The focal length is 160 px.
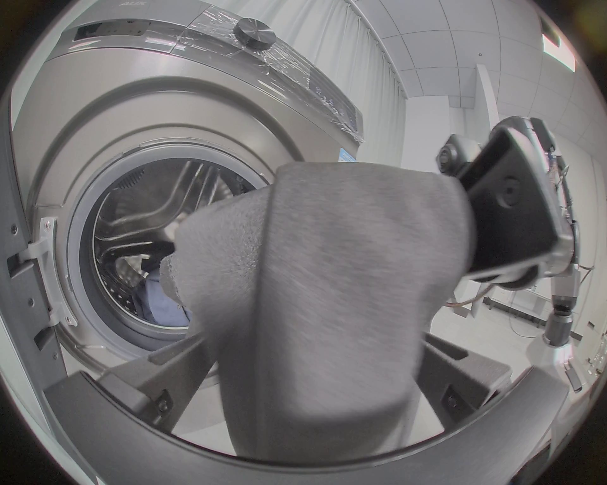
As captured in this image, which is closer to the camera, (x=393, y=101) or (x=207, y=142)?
(x=207, y=142)

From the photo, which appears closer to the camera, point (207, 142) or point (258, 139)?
point (207, 142)

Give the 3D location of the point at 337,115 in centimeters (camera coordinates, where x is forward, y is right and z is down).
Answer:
(24.9, 6.1, -22.8)

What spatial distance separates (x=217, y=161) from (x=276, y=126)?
97mm

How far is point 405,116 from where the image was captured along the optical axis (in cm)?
197.7

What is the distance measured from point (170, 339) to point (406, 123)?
3312 mm

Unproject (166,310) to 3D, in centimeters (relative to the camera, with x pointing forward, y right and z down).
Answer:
(28.4, -30.6, 15.4)

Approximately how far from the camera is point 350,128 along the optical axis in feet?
0.921

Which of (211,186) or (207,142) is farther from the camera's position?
(211,186)

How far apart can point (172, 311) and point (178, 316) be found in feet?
0.058

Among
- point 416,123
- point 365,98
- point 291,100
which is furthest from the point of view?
point 416,123

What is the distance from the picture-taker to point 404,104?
189.6 centimetres

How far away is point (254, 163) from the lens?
0.203 metres

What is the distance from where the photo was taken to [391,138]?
5.476ft

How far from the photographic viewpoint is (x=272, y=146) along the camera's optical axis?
0.210m

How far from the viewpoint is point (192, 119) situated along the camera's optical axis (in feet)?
0.443

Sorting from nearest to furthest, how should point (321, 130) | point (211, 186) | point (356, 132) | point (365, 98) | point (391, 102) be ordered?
1. point (321, 130)
2. point (356, 132)
3. point (211, 186)
4. point (365, 98)
5. point (391, 102)

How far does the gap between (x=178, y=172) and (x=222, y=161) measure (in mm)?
293

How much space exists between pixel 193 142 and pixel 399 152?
103.00 inches

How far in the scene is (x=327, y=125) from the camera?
249mm

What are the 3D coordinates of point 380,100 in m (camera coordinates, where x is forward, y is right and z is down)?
(1.343, 0.846, -1.547)

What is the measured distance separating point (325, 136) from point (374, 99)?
67.83 inches

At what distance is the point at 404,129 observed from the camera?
202.4 cm
